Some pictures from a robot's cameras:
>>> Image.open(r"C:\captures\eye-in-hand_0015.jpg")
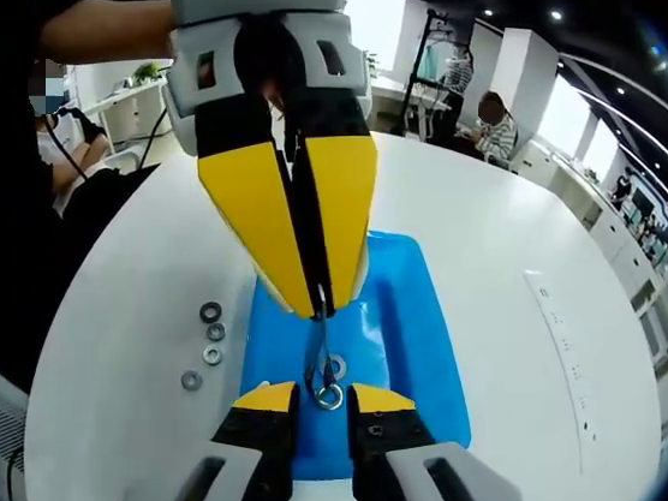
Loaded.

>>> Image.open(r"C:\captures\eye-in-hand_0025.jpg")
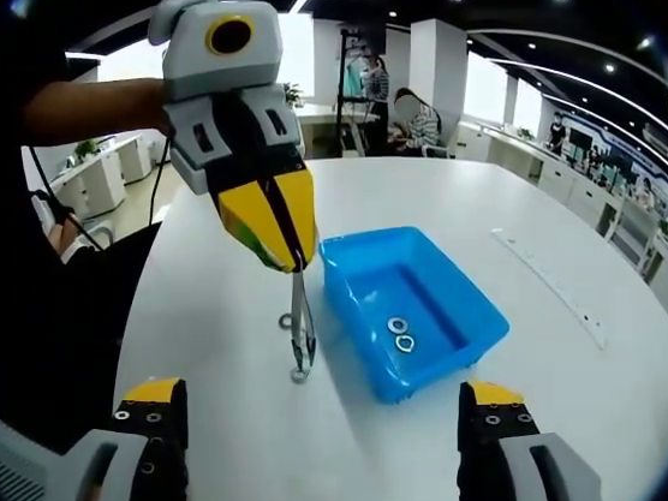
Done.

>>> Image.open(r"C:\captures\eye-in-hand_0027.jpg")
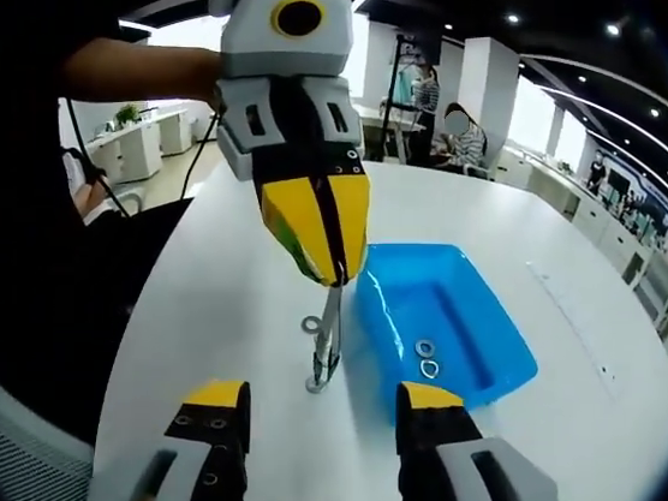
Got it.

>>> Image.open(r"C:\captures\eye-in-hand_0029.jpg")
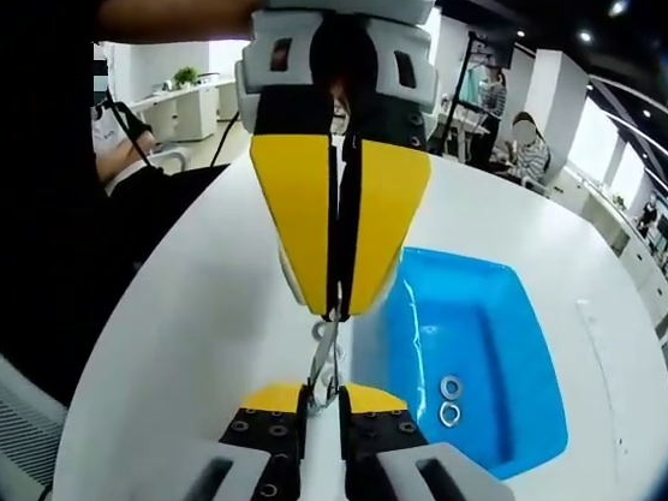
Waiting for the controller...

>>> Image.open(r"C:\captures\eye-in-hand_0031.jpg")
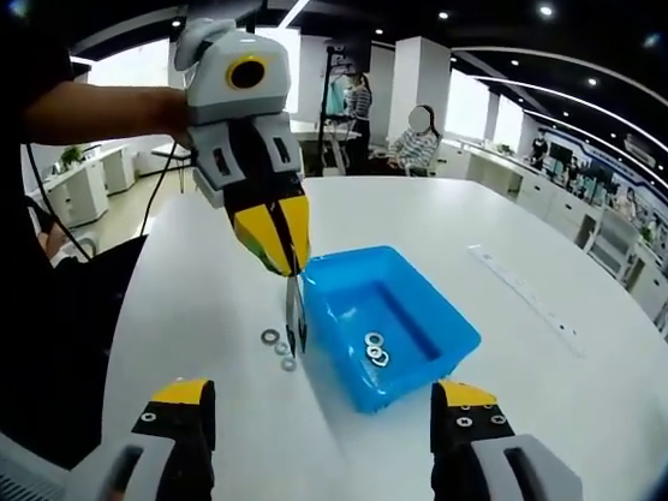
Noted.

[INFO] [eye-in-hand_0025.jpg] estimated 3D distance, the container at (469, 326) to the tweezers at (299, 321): 16.9 centimetres.
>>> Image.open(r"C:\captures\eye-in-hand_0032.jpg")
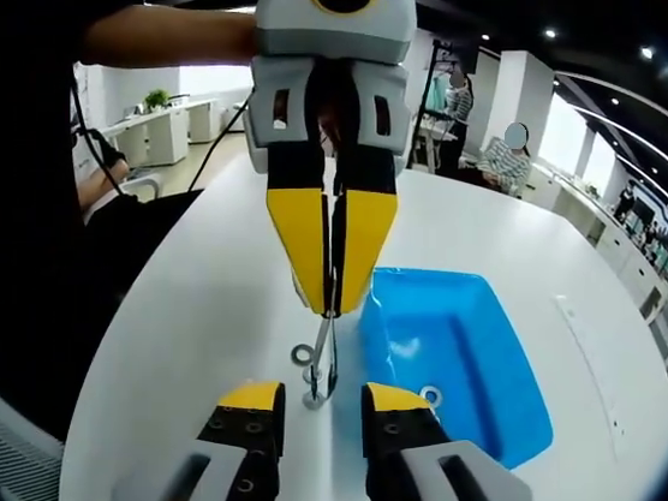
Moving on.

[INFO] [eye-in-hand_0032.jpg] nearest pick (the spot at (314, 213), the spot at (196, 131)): The spot at (314, 213).
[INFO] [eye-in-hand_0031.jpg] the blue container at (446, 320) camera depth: 22.8 centimetres.
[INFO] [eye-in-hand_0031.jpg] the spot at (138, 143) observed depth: 298.3 centimetres.
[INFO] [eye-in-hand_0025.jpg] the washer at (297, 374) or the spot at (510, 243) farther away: The spot at (510, 243).
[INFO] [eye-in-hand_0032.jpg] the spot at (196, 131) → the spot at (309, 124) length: 420.8 centimetres.
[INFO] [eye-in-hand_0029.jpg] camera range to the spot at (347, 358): 17.0 centimetres.
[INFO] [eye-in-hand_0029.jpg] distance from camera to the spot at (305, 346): 17.4 centimetres.
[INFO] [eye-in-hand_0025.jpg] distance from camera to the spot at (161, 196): 236.8 centimetres.
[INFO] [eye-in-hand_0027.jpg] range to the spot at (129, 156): 224.1 centimetres.
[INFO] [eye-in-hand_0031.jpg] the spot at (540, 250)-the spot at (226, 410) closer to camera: The spot at (226, 410).
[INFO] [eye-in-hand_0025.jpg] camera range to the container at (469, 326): 21.2 centimetres.
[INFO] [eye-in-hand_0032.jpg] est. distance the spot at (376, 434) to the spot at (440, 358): 15.4 centimetres.
